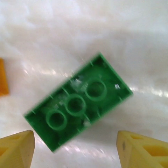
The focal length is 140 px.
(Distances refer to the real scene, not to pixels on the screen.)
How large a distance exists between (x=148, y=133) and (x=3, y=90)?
11.7 centimetres

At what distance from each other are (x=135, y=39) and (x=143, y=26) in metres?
0.010

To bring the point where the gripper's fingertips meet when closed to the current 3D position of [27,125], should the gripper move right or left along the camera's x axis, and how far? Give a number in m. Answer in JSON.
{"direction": "left", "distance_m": 0.042}

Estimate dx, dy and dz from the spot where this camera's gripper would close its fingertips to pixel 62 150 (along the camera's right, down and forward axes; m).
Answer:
(-0.012, 0.019, 0.019)

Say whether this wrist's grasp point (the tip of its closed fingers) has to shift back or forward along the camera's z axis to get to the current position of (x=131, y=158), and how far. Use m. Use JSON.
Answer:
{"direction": "back", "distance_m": 0.020}

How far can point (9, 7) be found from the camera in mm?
105

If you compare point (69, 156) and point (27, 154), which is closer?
point (27, 154)

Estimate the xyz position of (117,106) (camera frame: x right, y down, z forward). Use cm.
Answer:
(2.5, 1.7, 10.6)

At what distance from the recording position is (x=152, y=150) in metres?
0.073

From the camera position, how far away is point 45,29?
0.105 metres

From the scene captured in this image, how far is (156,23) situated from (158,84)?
1.68 inches

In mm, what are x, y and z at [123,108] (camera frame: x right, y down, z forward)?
(29, 18, 105)

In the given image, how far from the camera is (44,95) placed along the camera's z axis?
0.358 feet

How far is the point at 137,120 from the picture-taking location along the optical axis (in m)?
0.105

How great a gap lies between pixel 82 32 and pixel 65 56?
22 mm

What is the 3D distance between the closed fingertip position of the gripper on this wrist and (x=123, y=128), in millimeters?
38

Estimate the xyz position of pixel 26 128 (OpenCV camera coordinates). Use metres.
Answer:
(-0.049, 0.038, 0.113)

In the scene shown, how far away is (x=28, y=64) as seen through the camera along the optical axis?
10.8 centimetres

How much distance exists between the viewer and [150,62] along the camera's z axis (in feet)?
0.332

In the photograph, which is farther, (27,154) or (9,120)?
(9,120)

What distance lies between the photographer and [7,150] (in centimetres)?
6.3

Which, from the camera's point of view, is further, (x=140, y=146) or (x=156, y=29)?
(x=156, y=29)

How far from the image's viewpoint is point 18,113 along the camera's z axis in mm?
112

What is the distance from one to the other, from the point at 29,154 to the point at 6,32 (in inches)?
3.69
